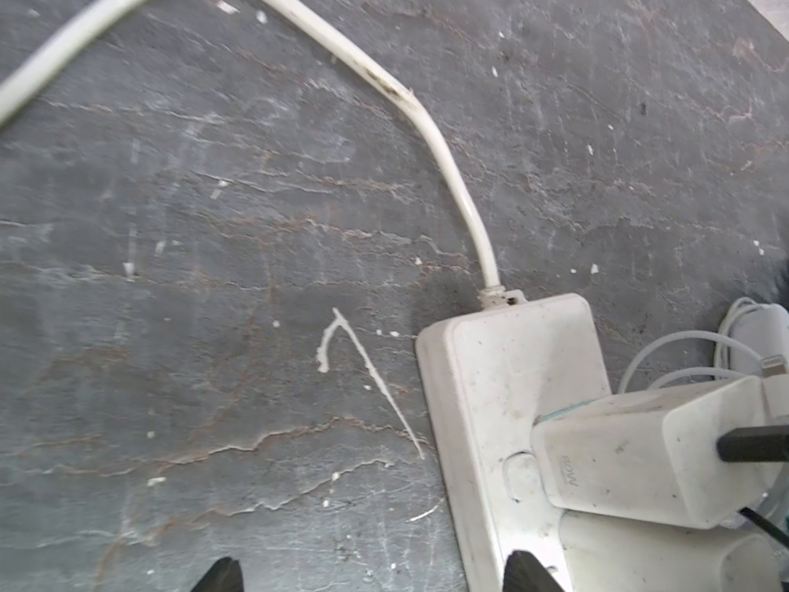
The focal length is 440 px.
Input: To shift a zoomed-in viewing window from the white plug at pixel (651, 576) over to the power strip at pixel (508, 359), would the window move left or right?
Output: Left
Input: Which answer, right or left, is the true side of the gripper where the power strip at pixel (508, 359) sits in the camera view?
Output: Right
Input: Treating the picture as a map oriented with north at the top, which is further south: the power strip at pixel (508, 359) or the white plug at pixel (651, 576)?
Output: The white plug
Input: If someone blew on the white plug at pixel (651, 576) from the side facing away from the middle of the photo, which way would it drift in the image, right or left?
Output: Left
